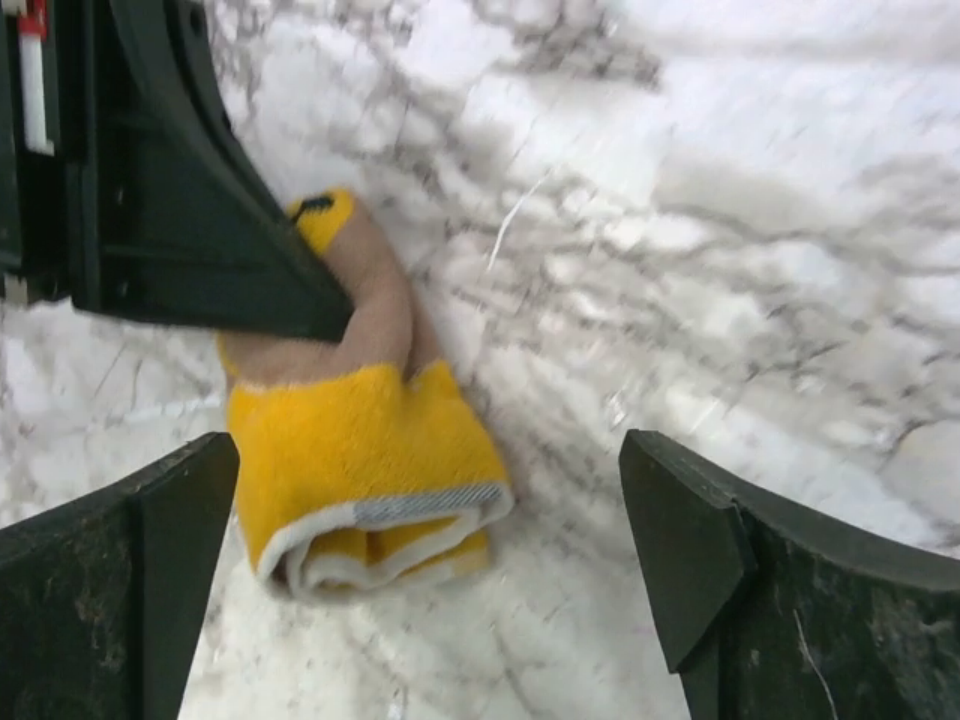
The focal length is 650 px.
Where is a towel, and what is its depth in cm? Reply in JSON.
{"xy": [372, 495], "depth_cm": 17.4}
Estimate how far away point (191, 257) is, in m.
0.20
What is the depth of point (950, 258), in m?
0.18
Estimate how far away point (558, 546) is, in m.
0.20
